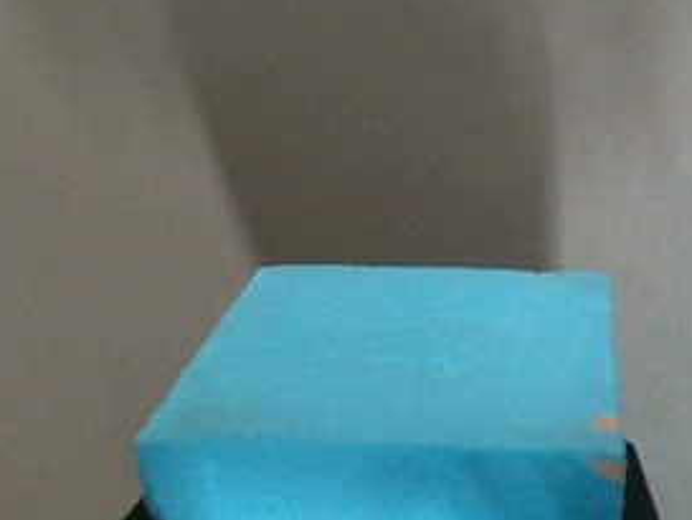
Tell me how far into the scene the spot at pixel (82, 95) sits, measured from the camera.
(1) 822 mm (2) 226 mm (3) 431 mm (4) 119 mm

(2)

Is the camera more than 310 mm away from the light blue block near (389, 412)?
(1) No (2) Yes

(1)

By what amount is the spot at pixel (39, 396) deeper than the spot at pixel (191, 176)?
(1) 36 mm (2) 79 mm (3) 382 mm (4) 174 mm

(1)

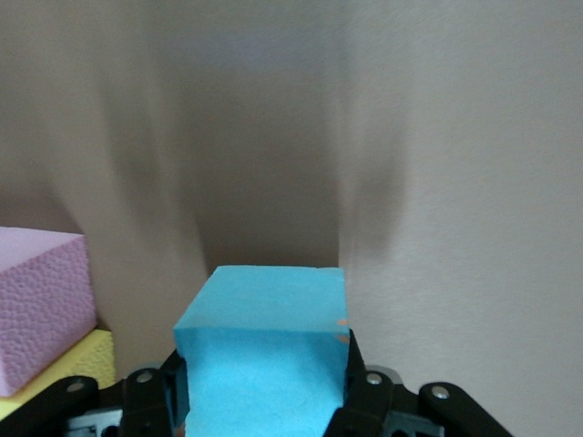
Tell me how far into the scene the spot at pixel (197, 225) sits, measured from the camera.
(1) 129 mm (2) 186 mm (3) 89 mm

(2)

Is the camera more than 90 mm away from the light blue block near (264, 314)?
(1) No (2) Yes

(2)

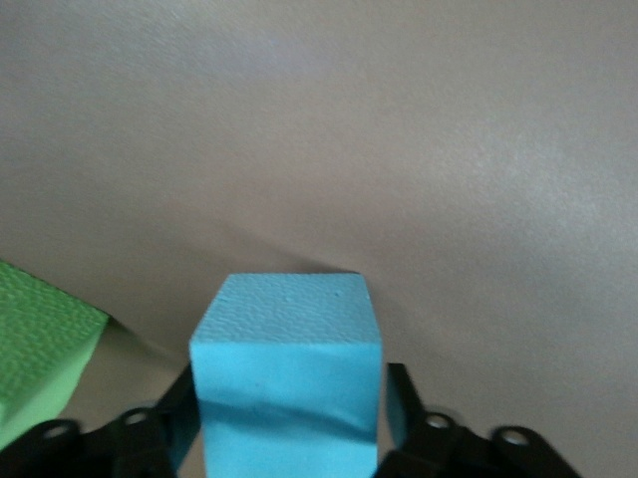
Tell me how far into the scene the spot at pixel (103, 274) sits, measured from the camera.
(1) 172 mm (2) 112 mm

(1)

Is the camera more than 65 mm away from the green block near (40, 354)?
(1) No (2) Yes

(2)

